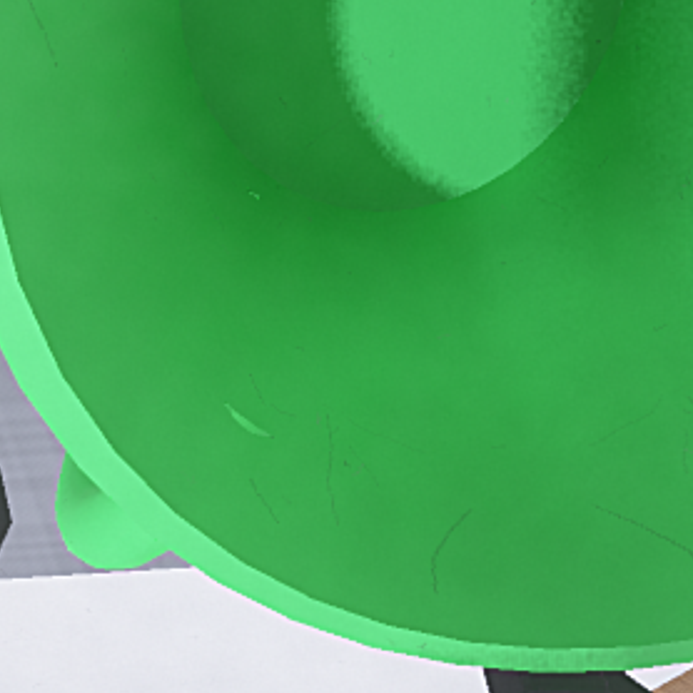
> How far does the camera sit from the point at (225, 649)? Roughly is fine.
Approximately 223 millimetres.
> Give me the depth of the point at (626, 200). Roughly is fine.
Roughly 115 millimetres from the viewpoint.
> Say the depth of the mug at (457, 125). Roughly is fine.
It's 142 millimetres away.
